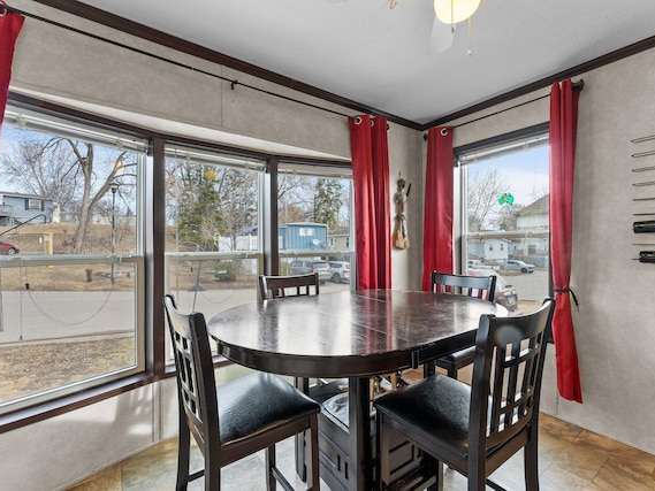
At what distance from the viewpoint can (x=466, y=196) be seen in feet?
10.7

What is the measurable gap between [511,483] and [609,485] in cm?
51

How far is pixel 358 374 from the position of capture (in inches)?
42.2

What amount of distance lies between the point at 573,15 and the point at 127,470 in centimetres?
362

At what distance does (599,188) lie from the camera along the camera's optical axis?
228 centimetres

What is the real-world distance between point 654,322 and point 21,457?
363cm

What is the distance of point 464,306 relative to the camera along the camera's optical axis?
1.81 m

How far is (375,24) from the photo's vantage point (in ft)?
6.28

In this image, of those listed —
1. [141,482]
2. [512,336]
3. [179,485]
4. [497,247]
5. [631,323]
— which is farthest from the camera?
[497,247]

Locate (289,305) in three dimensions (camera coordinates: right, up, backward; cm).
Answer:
(-22, -34, -188)

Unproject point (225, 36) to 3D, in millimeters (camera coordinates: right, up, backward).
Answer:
(-630, 1284, -1994)

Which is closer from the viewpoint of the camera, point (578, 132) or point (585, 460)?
point (585, 460)

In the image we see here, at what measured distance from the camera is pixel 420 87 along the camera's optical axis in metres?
2.69

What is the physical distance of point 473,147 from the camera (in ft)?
10.1

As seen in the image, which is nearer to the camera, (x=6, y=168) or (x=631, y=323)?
(x=6, y=168)

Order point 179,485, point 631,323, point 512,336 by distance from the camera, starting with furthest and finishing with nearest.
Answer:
point 631,323 → point 179,485 → point 512,336

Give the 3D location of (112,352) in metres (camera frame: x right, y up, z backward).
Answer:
(-1.36, -0.68, -2.05)

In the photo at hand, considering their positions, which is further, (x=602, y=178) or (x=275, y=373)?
(x=602, y=178)

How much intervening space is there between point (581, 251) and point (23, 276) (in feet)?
11.4

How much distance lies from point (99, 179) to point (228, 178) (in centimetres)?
86

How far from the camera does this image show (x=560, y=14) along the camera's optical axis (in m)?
1.85

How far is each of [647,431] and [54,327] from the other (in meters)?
3.61

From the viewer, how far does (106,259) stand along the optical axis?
2.03 meters
